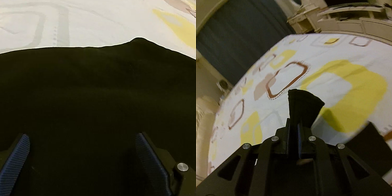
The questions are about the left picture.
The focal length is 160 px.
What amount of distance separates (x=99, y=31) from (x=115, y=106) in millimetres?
162

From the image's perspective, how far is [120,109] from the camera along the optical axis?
0.150 metres

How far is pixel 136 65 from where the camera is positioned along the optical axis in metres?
0.192

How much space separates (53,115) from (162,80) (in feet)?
0.447

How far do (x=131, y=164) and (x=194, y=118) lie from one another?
3.95 inches

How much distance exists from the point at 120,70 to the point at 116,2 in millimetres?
295

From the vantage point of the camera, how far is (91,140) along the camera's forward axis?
12.9cm

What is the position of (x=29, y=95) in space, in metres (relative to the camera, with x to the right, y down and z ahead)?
(-0.062, -0.002, 0.138)

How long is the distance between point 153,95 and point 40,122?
0.120 m

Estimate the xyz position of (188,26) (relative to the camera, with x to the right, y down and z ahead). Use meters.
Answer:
(0.291, -0.218, 0.412)

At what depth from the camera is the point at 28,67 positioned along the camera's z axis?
0.154 meters

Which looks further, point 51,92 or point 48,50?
point 48,50

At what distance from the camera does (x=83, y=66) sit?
174 mm

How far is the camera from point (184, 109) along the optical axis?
0.169 m

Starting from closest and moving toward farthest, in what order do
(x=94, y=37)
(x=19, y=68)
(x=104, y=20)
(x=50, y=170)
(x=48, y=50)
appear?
(x=50, y=170) < (x=19, y=68) < (x=48, y=50) < (x=94, y=37) < (x=104, y=20)

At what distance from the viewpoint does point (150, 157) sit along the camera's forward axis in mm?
92

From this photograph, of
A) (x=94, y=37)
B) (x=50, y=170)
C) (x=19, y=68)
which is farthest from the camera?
(x=94, y=37)

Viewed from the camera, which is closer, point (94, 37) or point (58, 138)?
point (58, 138)

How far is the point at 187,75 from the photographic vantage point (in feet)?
0.675

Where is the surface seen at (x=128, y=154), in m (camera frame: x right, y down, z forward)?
(0.026, 0.047, 0.128)

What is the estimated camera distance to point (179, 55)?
0.740ft

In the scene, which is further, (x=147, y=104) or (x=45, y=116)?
(x=147, y=104)
